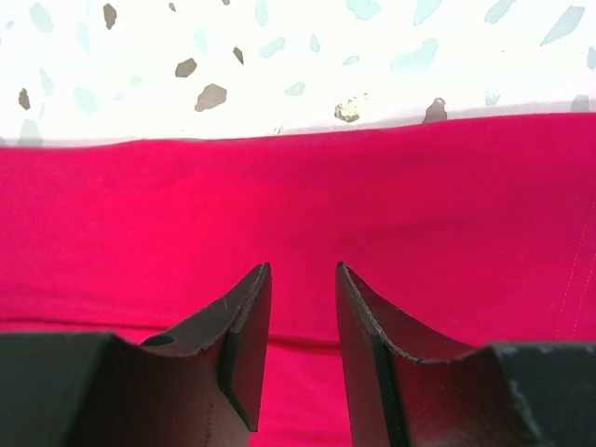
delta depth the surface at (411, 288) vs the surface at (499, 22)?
3.8cm behind.

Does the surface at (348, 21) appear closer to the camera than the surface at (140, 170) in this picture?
Yes

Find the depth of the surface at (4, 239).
Its depth is about 25.5cm.

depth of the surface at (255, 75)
The depth is 18.7cm.

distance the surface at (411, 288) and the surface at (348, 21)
About 13.5cm apart.

